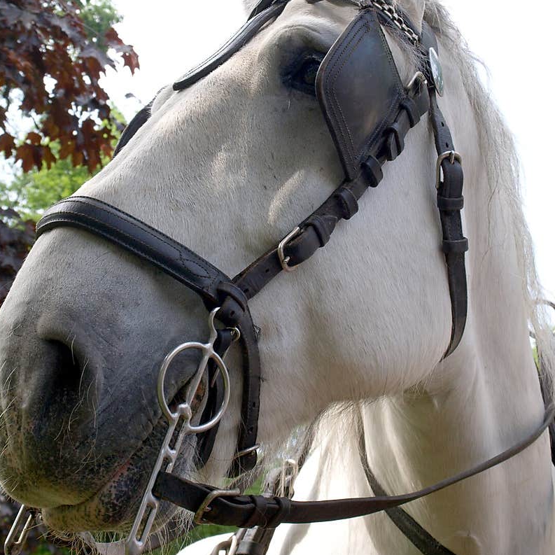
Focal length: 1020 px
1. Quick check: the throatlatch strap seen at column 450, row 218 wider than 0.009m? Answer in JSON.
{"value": true}
